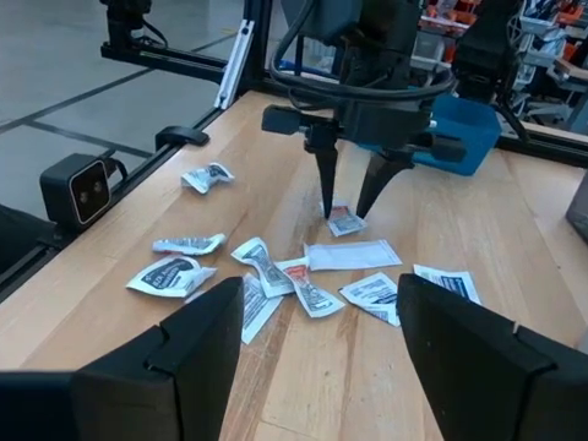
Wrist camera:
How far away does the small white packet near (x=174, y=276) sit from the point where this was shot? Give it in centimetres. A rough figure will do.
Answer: 29 cm
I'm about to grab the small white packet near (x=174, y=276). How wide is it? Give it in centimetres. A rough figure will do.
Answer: 5 cm
